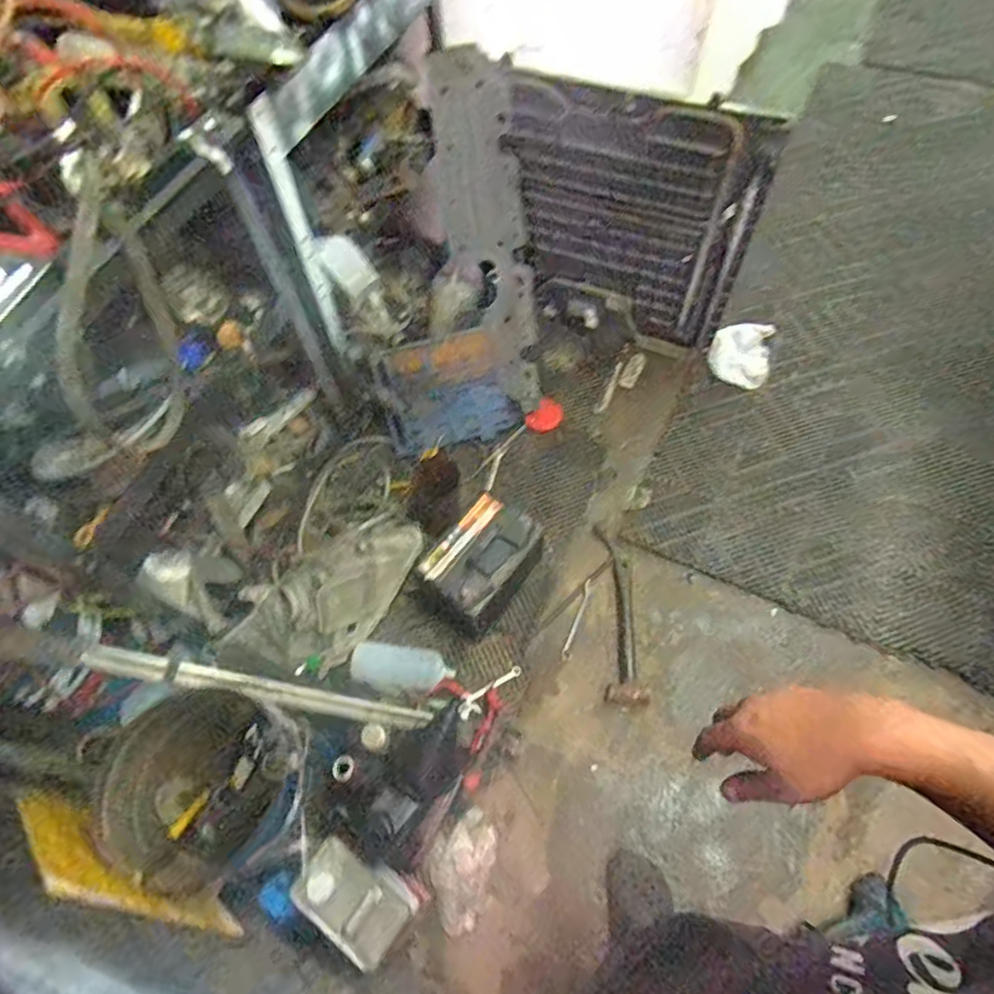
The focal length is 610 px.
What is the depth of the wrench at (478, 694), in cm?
136.1
